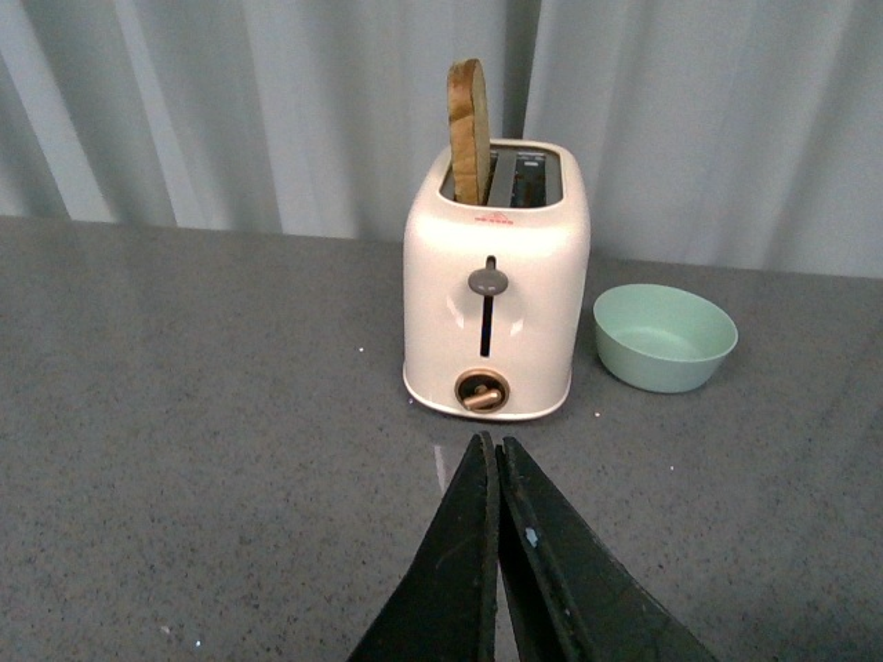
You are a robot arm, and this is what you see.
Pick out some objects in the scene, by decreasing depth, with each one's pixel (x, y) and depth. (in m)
- mint green bowl: [657, 338], 0.528 m
- bread slice: [468, 116], 0.373 m
- white toaster: [494, 291], 0.323 m

